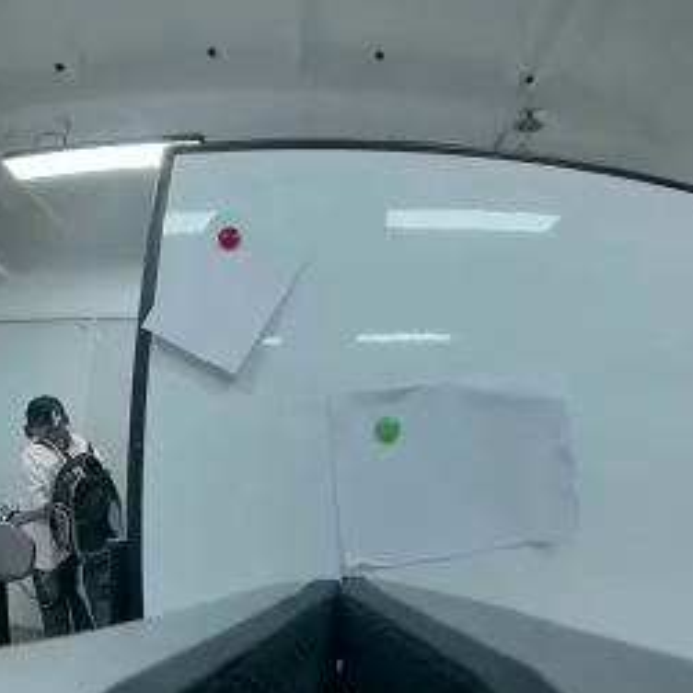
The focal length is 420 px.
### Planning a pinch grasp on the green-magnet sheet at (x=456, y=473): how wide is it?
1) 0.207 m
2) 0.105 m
1

